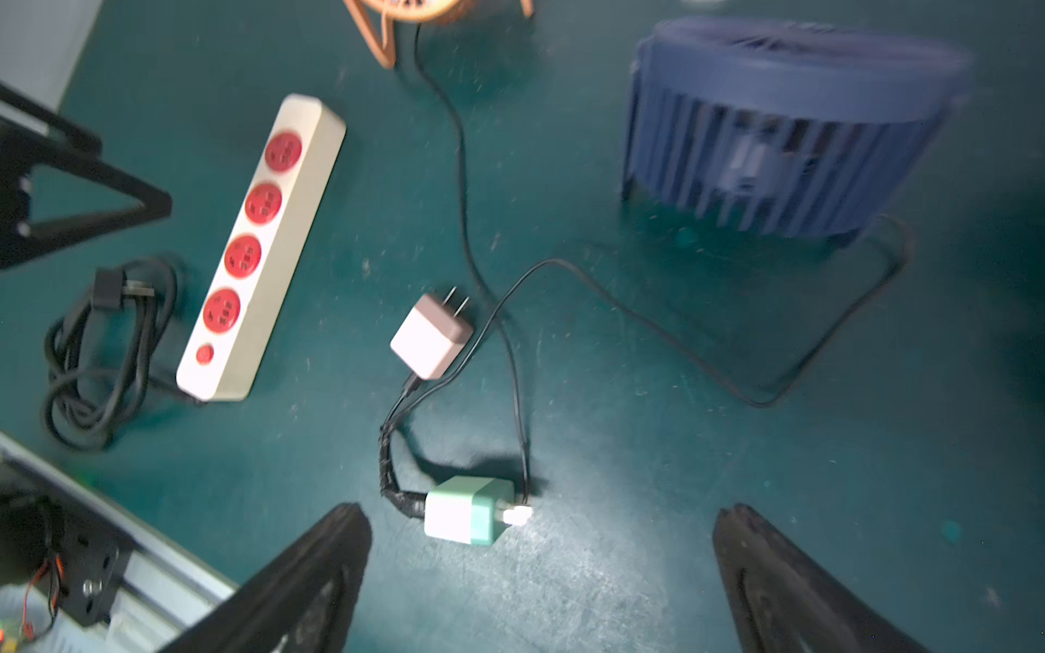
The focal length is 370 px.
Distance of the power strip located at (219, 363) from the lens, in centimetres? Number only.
29.8
